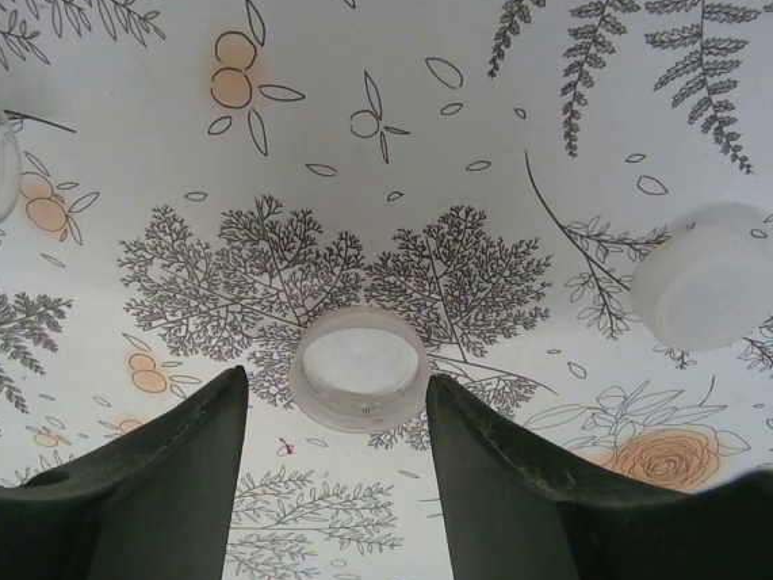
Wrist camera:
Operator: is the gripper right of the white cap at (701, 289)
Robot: No.
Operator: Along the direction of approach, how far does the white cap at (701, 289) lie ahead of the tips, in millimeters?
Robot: 10
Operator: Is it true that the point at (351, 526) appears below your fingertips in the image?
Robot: Yes.
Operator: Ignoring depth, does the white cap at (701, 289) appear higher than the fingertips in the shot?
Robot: Yes.
